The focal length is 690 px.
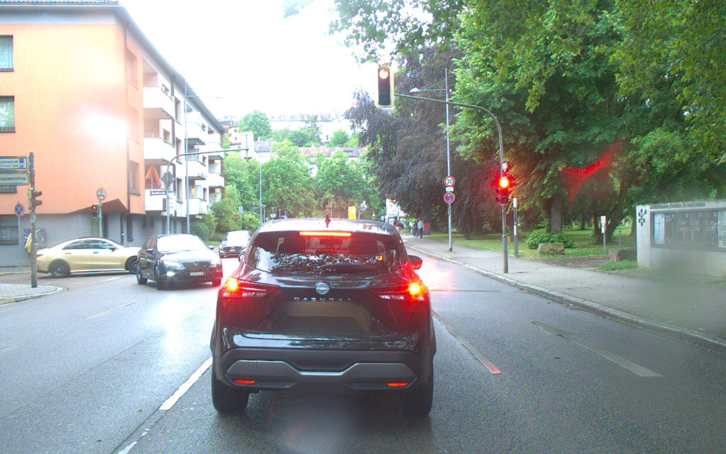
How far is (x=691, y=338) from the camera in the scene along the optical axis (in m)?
9.96

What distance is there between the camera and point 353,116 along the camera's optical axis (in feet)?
208

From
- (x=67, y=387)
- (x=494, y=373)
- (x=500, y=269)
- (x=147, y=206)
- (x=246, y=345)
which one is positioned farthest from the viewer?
(x=147, y=206)

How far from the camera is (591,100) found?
104 ft

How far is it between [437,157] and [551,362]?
120 feet

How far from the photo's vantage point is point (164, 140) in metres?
44.2

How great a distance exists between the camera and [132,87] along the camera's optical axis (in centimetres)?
3614

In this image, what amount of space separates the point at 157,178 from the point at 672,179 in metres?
26.9

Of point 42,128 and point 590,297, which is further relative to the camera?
point 42,128

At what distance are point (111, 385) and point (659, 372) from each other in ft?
19.1

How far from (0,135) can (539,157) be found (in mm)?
26594

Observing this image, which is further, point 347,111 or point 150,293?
point 347,111

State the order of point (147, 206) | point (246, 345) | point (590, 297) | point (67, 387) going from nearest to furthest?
point (246, 345)
point (67, 387)
point (590, 297)
point (147, 206)

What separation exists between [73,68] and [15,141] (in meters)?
4.33

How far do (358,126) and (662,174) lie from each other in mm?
37061

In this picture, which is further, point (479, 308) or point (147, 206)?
point (147, 206)

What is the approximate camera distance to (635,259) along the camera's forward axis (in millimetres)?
22659

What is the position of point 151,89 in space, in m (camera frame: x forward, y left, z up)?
(38.92, 12.02, 7.45)

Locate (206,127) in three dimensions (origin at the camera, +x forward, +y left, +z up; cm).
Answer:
(6391, 1457, 883)

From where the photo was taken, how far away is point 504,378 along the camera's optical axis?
734 centimetres

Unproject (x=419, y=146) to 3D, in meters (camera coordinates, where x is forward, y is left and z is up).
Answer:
(48.82, -3.98, 5.45)

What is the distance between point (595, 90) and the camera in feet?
103

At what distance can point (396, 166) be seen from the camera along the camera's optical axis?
190 feet
